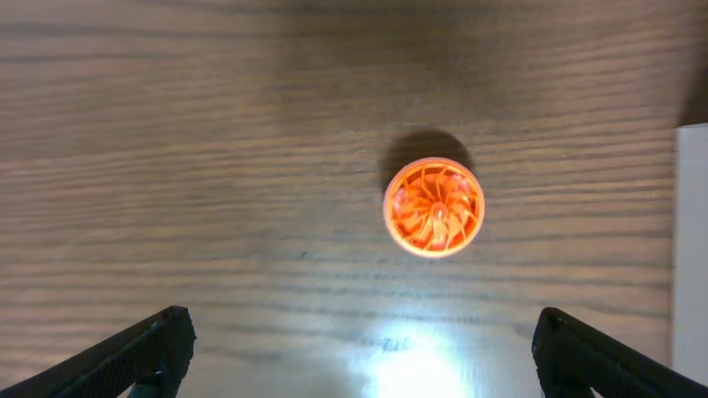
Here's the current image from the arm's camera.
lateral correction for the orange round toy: 41mm right
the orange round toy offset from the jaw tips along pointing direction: 97mm
